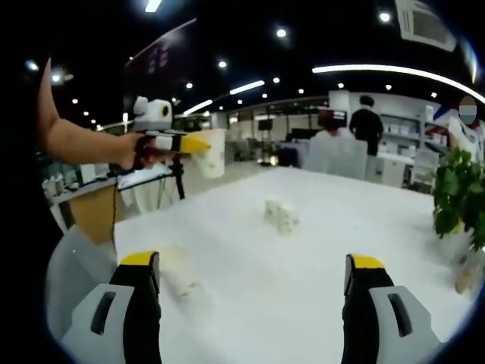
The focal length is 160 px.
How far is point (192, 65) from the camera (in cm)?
280.6
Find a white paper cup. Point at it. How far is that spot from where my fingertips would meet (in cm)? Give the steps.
Where the fingertips would meet: at (263, 249), depth ≈ 12.8 cm
White paper cup: at (211, 161), depth ≈ 26.5 cm
Forward = object depth − fingertip depth = 26.5 − 12.8 = 13.7 cm
Right of the fingertips ≈ -7.7 cm
Down from the fingertips ≈ -9.5 cm
Straight-line distance = √(forward² + right² + down²) = √(13.7² + (-7.7)² + (-9.5)²) = 18.4 cm
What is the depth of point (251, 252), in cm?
38.0
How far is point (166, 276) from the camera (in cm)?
28.7
